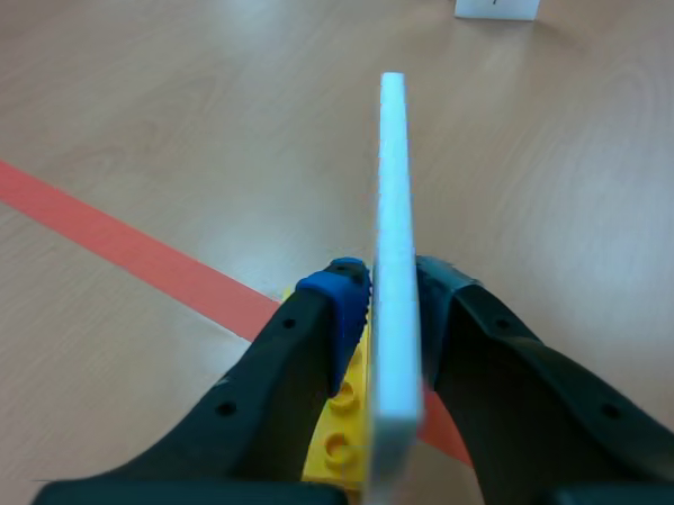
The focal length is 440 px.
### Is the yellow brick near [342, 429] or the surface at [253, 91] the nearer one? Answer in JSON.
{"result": "yellow brick near [342, 429]"}

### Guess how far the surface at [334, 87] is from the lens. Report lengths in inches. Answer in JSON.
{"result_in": 10.9}

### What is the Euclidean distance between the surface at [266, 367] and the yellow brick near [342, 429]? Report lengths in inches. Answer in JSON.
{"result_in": 3.0}

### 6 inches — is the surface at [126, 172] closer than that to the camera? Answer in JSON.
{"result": false}

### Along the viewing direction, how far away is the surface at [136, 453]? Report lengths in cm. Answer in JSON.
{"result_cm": 15.6}

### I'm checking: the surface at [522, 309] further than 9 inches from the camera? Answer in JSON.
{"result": false}

